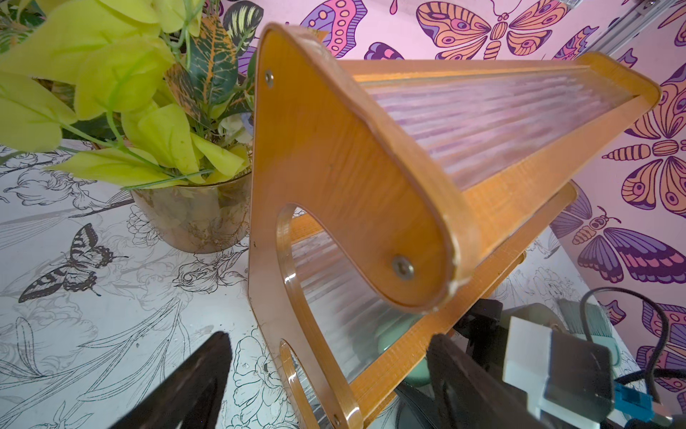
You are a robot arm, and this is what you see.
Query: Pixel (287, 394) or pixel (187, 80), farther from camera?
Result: pixel (287, 394)
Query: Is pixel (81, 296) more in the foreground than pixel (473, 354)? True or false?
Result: False
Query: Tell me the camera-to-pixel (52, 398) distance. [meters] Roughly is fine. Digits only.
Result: 0.22
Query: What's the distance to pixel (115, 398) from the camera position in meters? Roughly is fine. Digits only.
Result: 0.24
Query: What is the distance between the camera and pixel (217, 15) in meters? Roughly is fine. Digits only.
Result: 0.20
